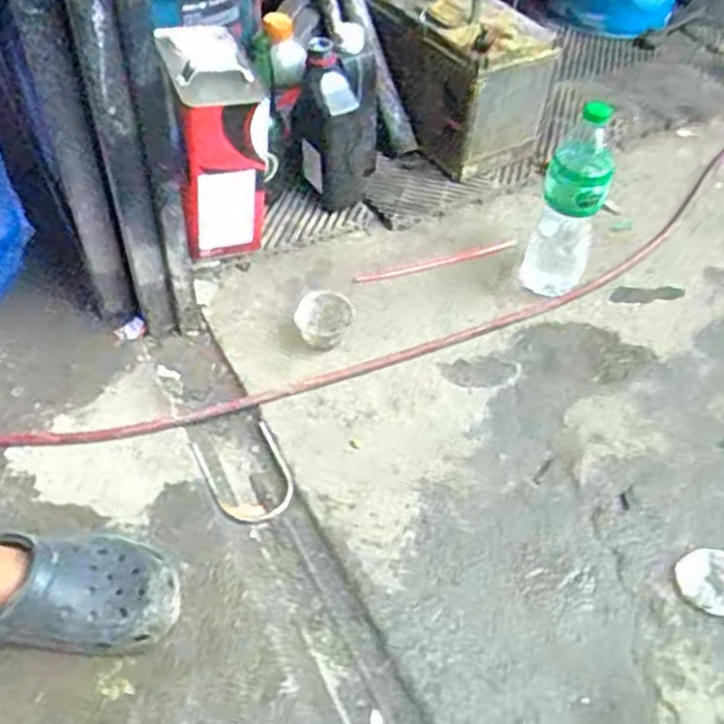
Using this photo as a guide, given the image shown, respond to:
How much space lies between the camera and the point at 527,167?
1.172m

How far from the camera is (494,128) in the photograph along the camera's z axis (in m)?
1.119

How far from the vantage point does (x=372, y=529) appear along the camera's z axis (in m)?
0.807

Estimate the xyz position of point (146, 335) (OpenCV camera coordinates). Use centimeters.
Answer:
(-27.6, -3.4, 98.2)

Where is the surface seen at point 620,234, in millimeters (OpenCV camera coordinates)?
(372, -183, 1098)

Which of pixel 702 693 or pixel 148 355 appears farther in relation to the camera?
pixel 148 355

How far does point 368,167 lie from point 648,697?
0.807m

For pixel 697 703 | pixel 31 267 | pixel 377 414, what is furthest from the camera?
pixel 31 267

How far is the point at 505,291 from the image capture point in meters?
1.032

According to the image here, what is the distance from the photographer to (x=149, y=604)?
69.9 cm

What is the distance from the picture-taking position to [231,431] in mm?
892

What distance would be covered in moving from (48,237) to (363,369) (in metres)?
0.520

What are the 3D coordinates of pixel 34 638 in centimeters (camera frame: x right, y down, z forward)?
(-29.5, 24.9, 68.9)

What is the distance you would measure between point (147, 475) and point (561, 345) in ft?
1.720

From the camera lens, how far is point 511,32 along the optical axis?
103.0 cm

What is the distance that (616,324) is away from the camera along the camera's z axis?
3.229 feet

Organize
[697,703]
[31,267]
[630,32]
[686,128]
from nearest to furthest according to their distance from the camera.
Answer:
[697,703] < [31,267] < [686,128] < [630,32]

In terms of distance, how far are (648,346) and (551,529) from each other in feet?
0.984

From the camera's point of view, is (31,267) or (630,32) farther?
(630,32)

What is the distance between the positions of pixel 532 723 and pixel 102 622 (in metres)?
0.395

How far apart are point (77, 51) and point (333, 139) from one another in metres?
0.395

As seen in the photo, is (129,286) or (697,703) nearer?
(697,703)

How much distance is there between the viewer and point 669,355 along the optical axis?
0.948 metres
